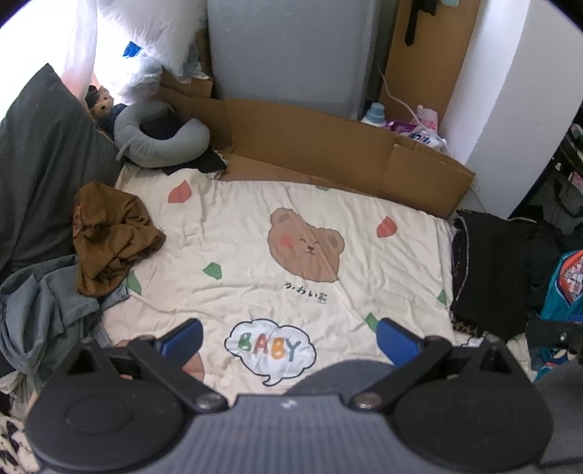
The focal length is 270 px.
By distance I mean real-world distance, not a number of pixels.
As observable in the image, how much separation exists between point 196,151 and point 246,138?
0.17 m

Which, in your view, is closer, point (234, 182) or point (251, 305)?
point (251, 305)

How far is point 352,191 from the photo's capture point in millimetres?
794

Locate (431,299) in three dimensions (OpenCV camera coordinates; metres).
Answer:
(0.332, 0.123, 0.576)

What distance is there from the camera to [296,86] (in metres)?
0.64

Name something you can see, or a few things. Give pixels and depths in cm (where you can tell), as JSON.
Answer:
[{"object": "rumpled grey-green garment", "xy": [44, 310]}, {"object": "crumpled brown garment", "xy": [109, 237], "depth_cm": 53.4}, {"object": "grey neck pillow", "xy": [160, 135], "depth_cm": 67.0}, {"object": "neatly folded black garment", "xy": [499, 270], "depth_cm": 54.9}, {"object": "dark pillow", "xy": [40, 164]}, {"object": "cream bear-print quilt", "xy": [255, 233], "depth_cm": 65.9}]

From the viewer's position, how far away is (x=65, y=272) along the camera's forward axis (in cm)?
46.2

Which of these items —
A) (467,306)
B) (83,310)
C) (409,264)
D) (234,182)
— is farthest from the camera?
(234,182)

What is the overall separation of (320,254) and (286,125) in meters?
0.39

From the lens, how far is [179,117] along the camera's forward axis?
74.7 centimetres

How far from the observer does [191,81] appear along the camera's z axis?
0.65m

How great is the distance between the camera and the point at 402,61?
2.205 ft

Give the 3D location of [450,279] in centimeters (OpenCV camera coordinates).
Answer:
(40.6, 8.1, 60.2)

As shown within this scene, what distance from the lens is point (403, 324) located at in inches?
21.36

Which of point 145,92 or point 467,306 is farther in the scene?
point 145,92

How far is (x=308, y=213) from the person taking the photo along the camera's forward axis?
0.71 meters

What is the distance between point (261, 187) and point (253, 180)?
0.04 meters

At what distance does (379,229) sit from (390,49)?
1.978 feet
